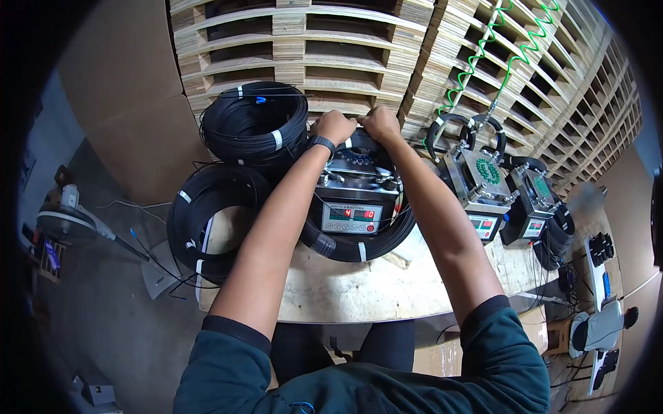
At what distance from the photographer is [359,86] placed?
2.731 feet

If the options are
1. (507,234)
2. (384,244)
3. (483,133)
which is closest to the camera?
(384,244)

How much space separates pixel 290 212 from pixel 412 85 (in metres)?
0.90

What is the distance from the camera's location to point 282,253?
268 millimetres

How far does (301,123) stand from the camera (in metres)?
0.58

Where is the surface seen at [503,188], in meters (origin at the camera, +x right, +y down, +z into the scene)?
(0.548, -0.067, 0.520)

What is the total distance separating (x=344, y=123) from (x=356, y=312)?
50.5 cm

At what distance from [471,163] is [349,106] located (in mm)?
626

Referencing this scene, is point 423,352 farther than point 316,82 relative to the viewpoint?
No

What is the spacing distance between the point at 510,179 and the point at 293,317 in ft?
3.36

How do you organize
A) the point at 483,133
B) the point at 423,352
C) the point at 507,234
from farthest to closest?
the point at 483,133
the point at 507,234
the point at 423,352

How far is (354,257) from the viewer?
0.54 metres

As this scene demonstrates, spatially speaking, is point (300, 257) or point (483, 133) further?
point (483, 133)

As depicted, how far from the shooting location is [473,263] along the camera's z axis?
230mm

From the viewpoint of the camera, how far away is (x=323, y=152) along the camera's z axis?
1.224ft

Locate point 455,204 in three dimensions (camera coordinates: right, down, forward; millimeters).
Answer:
(187, -5, 285)

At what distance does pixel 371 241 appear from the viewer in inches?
21.68

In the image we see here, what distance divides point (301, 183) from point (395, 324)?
0.58m

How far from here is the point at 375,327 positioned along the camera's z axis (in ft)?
2.06

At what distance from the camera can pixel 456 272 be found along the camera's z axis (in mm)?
241

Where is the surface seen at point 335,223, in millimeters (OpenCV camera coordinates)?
(12, 44, 559)

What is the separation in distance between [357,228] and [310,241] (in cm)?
13.4
